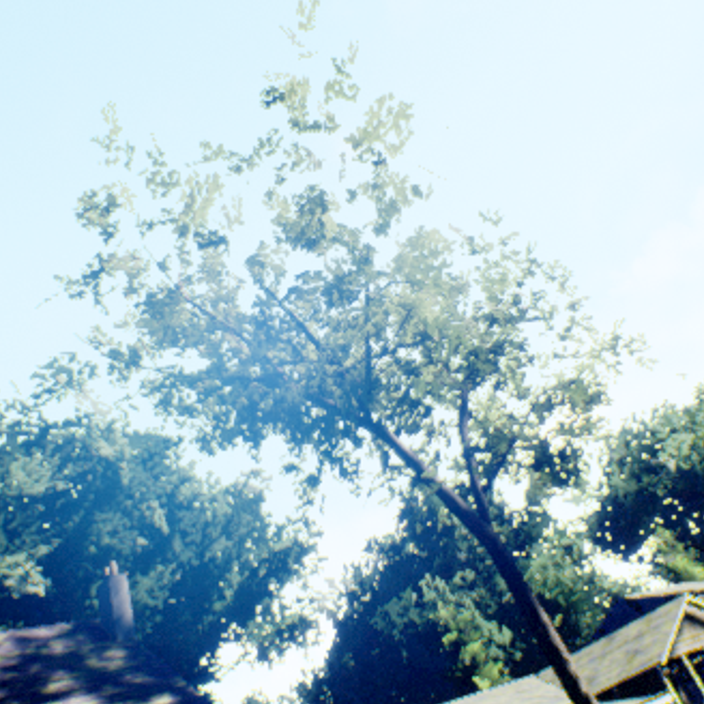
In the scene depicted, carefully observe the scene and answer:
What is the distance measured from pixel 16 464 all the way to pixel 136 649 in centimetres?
2664

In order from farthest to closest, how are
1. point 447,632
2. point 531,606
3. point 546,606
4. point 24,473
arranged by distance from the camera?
point 546,606 > point 447,632 > point 24,473 > point 531,606

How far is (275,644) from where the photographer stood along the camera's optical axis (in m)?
59.2

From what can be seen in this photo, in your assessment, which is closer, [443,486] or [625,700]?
[443,486]

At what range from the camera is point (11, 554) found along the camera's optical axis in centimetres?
4319

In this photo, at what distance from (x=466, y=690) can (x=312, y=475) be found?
1544 inches

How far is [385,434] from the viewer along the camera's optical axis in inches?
866

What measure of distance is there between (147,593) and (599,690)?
93.7 ft

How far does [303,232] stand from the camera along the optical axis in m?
18.4

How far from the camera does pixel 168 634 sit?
2051 inches

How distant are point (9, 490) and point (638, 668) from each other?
36.9m

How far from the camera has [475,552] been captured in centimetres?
7637

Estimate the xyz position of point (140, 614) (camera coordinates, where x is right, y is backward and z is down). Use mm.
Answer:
(-13966, -46810, 17113)

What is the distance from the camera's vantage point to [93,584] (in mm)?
47889

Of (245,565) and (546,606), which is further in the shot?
(546,606)

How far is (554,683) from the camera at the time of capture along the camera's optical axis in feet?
122

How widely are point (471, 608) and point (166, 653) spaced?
90.9 ft

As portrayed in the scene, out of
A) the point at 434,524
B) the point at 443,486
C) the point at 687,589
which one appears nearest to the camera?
the point at 443,486

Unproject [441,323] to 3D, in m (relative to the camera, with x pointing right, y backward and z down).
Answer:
(2.74, -21.33, -0.96)

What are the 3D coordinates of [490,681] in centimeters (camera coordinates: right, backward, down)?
(1106, -5790, 2620)

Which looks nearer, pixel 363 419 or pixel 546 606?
pixel 363 419

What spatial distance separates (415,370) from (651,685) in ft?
86.4

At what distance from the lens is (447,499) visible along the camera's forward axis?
2070 centimetres
